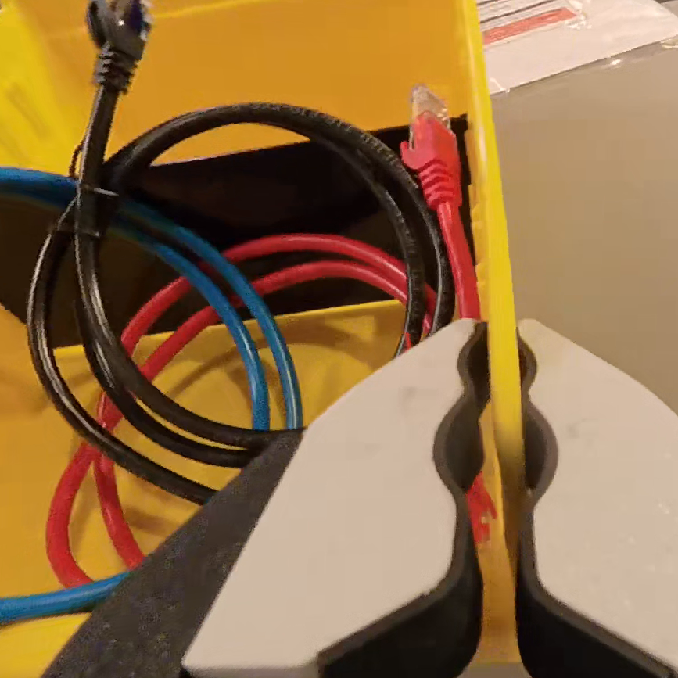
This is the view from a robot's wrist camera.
Depth estimate for the point at <165, 579>, please. [cm]
Answer:
7.8 centimetres
closest to cam between the point at <410, 65> and the point at <268, 499>?
Answer:
the point at <268, 499>
Along the viewing direction, how far away is the point at <319, 473> (cm)?
Answer:
9.0 centimetres
I'd like to know the distance between the point at <165, 579> and the point at <410, 65>. [cm]
Answer:
28.9 centimetres
distance camera the point at <568, 651>
[cm]
Answer:
6.3 centimetres
the depth at the point at <216, 614> (cm)?
Answer:
7.2 centimetres
The point at <475, 328> is how far from the camera (cm)?
Answer:
11.8 centimetres
How far are the point at <475, 328> and the point at <268, 499> from each other (cm)?
Answer:
5.2 centimetres
